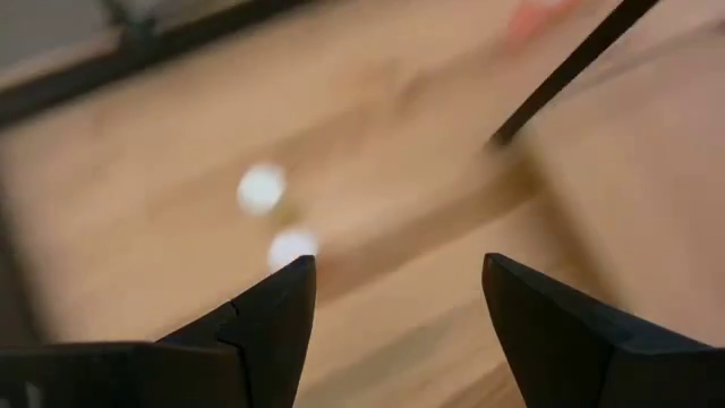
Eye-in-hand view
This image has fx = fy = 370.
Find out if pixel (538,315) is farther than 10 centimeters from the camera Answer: Nope.
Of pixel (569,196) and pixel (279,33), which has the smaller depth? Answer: Pixel (569,196).
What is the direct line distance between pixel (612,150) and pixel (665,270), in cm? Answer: 8.1 centimeters.
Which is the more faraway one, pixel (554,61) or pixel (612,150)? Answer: Pixel (554,61).
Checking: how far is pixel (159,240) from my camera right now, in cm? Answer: 26.6 centimeters.
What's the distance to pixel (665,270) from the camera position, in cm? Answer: 22.6 centimeters.
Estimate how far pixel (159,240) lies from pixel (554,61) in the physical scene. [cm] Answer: 33.4 centimeters.
